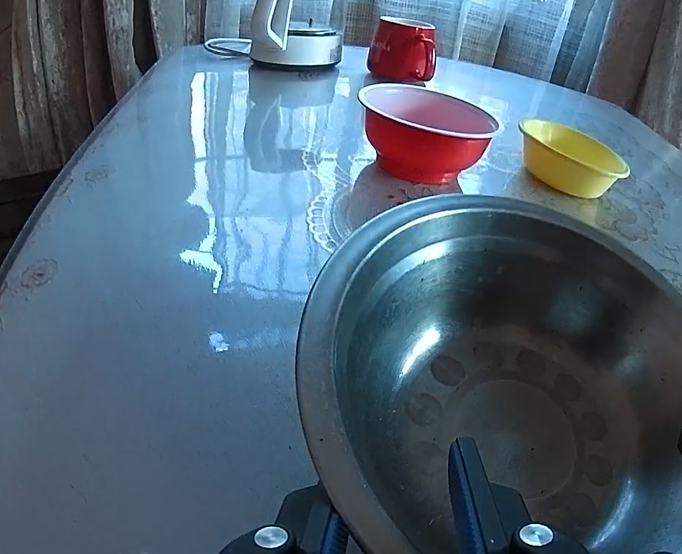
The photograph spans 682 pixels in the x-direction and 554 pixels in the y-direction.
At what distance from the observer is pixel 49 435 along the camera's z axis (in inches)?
5.67

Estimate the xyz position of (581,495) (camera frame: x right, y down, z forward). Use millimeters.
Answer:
(90, 81, 132)

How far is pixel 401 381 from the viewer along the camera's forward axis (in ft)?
0.53

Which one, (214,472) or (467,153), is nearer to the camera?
(214,472)

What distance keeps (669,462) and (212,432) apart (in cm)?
18.1

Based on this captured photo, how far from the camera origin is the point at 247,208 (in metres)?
0.28

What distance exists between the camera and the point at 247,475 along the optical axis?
0.474 ft

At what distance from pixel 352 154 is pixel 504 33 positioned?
3.100 feet

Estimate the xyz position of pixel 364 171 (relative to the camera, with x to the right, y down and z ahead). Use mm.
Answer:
(17, -81, 330)

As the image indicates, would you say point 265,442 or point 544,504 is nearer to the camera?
point 544,504

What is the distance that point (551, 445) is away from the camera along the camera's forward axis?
0.15 metres

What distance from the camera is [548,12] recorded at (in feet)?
3.10

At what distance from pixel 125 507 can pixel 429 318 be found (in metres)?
0.14

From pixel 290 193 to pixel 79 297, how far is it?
0.15m

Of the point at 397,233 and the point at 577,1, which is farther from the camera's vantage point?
the point at 577,1

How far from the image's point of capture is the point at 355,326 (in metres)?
0.13

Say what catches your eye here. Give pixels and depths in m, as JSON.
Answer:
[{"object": "red bowl", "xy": [428, 131], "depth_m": 0.279}, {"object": "red mug", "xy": [401, 46], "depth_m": 0.521}, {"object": "white kettle", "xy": [300, 11], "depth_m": 0.557}, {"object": "table", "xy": [133, 337], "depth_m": 0.188}, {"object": "yellow bowl", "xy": [571, 166], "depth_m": 0.328}, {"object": "large steel basin", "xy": [517, 366], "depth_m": 0.171}]

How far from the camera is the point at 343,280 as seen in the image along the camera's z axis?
0.13 meters
